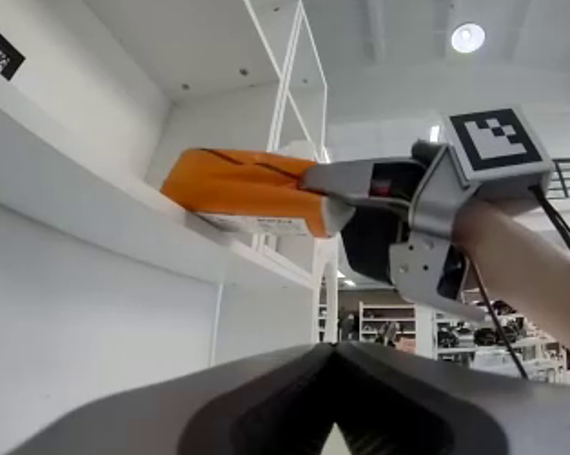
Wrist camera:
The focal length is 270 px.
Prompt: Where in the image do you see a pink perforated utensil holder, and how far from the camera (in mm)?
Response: No pink perforated utensil holder in view.

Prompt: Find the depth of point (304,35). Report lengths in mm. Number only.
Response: 619

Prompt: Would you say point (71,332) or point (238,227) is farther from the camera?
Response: point (71,332)

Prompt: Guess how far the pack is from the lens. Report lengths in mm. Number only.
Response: 232

